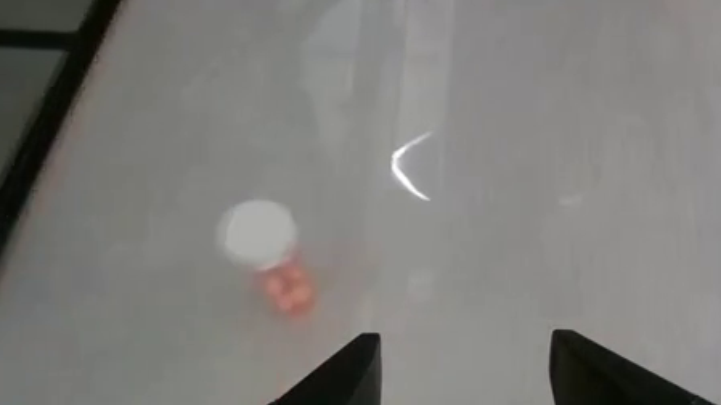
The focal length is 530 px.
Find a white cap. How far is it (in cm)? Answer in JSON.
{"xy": [257, 233], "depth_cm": 19.2}
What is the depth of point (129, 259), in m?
0.252
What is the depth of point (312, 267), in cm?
25.1
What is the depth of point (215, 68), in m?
0.305
